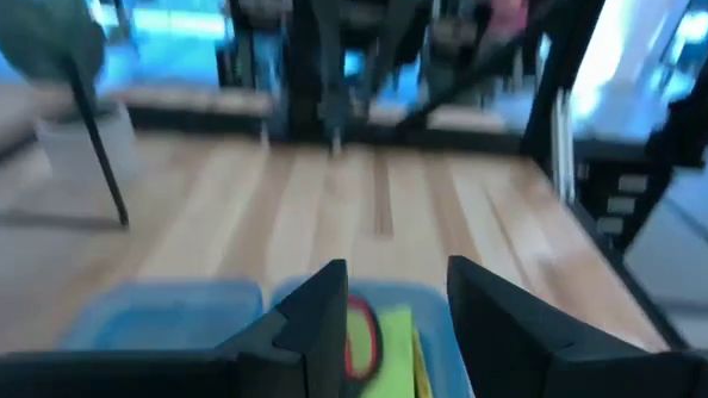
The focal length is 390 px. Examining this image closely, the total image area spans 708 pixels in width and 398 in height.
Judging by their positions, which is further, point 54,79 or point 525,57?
point 525,57

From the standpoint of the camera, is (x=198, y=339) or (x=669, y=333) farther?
(x=669, y=333)

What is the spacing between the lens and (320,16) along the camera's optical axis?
256 millimetres

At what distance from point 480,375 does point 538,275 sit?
0.35 m

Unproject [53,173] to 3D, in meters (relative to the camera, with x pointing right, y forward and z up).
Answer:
(-0.380, 0.490, 0.032)

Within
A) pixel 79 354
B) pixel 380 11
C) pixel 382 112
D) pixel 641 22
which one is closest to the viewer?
pixel 79 354

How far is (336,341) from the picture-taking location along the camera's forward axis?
0.08 metres

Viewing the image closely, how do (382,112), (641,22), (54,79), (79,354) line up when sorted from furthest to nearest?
(641,22), (382,112), (54,79), (79,354)

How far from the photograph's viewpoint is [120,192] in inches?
18.41

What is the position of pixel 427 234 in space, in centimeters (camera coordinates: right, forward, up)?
(8.4, 43.8, -4.0)

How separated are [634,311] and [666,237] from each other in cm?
192.7

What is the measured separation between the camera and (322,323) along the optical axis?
0.223ft

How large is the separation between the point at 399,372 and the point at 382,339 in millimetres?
28

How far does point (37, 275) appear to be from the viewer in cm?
35.1

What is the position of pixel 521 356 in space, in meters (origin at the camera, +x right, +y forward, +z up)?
(0.029, 0.065, -0.027)

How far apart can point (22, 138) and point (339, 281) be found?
0.67 m

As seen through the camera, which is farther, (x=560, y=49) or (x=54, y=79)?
(x=560, y=49)

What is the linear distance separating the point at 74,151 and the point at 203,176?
140mm

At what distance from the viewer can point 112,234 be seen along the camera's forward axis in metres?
0.40

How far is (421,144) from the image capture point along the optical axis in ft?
2.01

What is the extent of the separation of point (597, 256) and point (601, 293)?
6.3 cm

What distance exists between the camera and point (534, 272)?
39.8cm

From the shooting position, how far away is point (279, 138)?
23.73 inches
